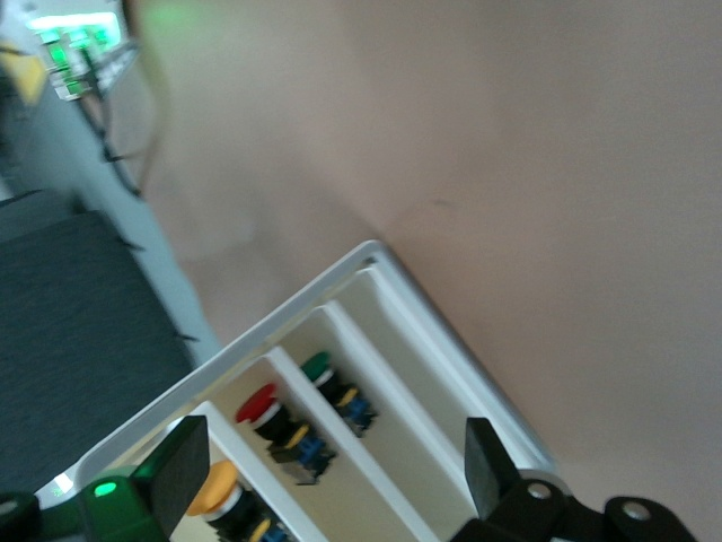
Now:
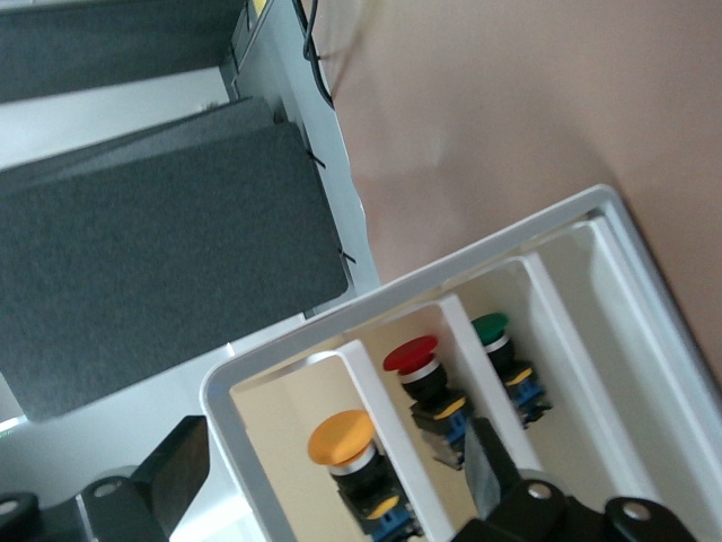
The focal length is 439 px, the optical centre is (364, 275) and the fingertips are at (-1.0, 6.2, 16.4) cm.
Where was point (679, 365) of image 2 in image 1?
[456, 360]
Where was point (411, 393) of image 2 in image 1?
[263, 435]
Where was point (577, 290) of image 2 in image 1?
[372, 321]
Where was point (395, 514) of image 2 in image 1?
[270, 536]
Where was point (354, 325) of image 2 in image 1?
[201, 391]
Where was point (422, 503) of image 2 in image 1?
[292, 519]
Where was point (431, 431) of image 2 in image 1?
[288, 461]
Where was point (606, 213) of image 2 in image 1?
[378, 259]
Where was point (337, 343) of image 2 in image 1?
[190, 408]
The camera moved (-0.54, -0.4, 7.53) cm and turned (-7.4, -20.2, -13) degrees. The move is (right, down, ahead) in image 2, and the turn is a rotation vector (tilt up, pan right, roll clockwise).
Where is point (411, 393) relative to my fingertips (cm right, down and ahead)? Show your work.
Match in image 1: (263, 435)
Lens distortion: small
With the camera's turn undone = (263, 435) rotated by (7.4, 20.2, 13) degrees = (394, 362)
Parallax in y = 362 − 393 = -31 px
Pixels from centre = 362 − 275 = 87 px
Depth = (focal length × move down − pixels from centre × move ahead) / parallax = (439 × (-0.4) − 87 × 7.53) / (-31) = (-175.6 − 655.11) / (-31) = -830.71 / (-31) = 26.8 cm
Right of the camera = (x − centre x) × depth / focal length = (411 − 364) × 26.8 / 439 = 2.9 cm
Down from the camera = (y − centre y) × depth / focal length = (393 − 275) × 26.8 / 439 = 7.2 cm
From the fingertips = (right, down, depth) − fingertips = (2.9, 7.2, 26.8) − (-1.0, 6.2, 16.4) = (3.9, 1.0, 10.4) cm
Would closing now pinch that exact spot? no
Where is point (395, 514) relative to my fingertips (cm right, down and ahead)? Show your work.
Match in image 1: (270, 536)
Lens distortion: small
With the camera's turn undone = (270, 536) rotated by (7.4, 20.2, 13) degrees = (381, 450)
Parallax in y = 450 − 514 = -64 px
Pixels from centre = 450 − 275 = 175 px
Depth = (focal length × move down − pixels from centre × move ahead) / parallax = (439 × (-0.4) − 175 × 7.53) / (-64) = (-175.6 − 1317.75) / (-64) = -1493.35 / (-64) = 23.3 cm
Right of the camera = (x − centre x) × depth / focal length = (395 − 364) × 23.3 / 439 = 1.6 cm
Down from the camera = (y − centre y) × depth / focal length = (514 − 275) × 23.3 / 439 = 12.7 cm
From the fingertips = (right, down, depth) − fingertips = (1.6, 12.7, 23.3) − (-1.0, 6.2, 16.4) = (2.6, 6.5, 6.9) cm
Would closing now pinch that exact spot? no
